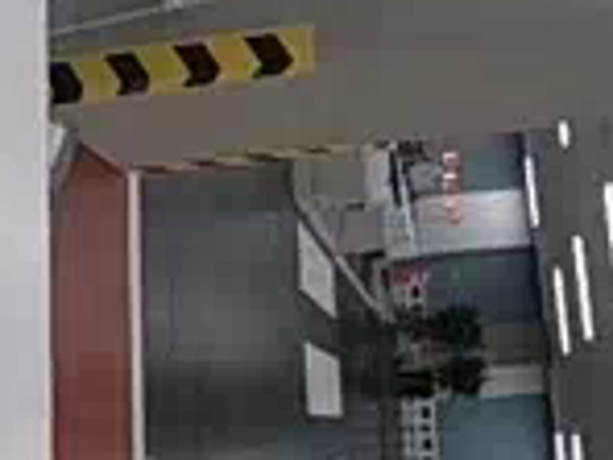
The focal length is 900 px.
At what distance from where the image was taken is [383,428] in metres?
11.074

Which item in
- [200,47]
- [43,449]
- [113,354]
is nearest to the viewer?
[43,449]

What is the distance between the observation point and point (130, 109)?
254.1 cm

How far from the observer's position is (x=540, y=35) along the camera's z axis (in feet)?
7.468

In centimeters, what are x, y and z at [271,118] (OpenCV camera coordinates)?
(-11.2, -33.4, 270.1)

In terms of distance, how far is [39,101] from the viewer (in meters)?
0.631

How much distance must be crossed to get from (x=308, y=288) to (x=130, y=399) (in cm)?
417.0

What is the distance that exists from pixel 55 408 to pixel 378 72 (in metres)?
1.284

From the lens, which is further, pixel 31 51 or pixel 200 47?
pixel 200 47

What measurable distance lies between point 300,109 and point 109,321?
96.2 cm

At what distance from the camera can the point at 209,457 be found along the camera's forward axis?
392.6 centimetres

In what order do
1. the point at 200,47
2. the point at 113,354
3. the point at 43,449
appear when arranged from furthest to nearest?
1. the point at 113,354
2. the point at 200,47
3. the point at 43,449

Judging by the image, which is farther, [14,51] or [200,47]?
[200,47]

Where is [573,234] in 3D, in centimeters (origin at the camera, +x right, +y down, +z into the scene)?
(313.6, 5.3, 1092.0)

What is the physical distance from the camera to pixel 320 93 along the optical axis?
8.316 ft

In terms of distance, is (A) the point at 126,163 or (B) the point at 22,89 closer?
(B) the point at 22,89

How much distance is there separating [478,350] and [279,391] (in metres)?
8.233

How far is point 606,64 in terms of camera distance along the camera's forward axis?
2.477 metres

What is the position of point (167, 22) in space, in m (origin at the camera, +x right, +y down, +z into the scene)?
(-0.372, -0.549, 2.375)

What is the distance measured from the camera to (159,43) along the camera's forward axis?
237.1 centimetres

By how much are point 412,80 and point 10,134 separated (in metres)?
2.005

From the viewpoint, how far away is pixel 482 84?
2.562m

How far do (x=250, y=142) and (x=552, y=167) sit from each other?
924.4 cm
